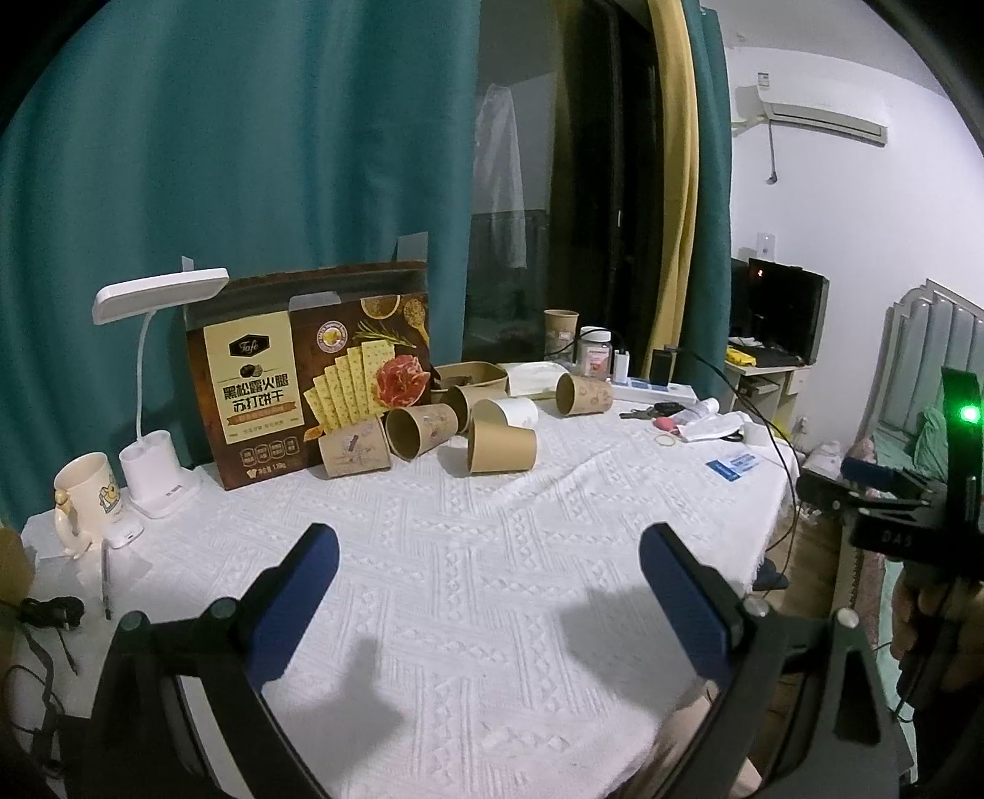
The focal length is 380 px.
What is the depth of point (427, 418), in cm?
50.5
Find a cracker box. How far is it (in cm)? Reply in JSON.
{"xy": [295, 356], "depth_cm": 42.0}
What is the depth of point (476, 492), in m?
0.449
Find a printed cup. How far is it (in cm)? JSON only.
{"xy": [579, 395], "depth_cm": 61.2}
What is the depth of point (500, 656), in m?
0.249
